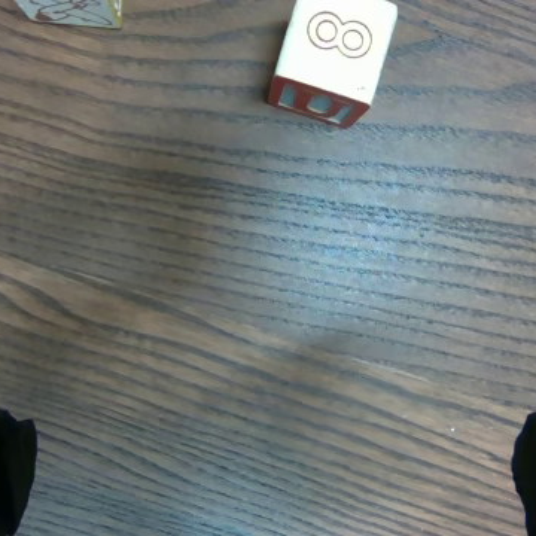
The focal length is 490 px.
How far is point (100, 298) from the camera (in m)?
0.169
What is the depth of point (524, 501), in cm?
9.1
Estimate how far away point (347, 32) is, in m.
0.139
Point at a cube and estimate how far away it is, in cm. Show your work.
Position in the image: (338, 34)
Endpoints: (285, 41), (381, 69)
Apparent size = √((381 − 285)² + (69 − 41)²) = 100 px
Real size ≈ 2.9 cm
Depth = focal length × real size / apparent size = 490 × 2.9 / 100 = 14.2 cm
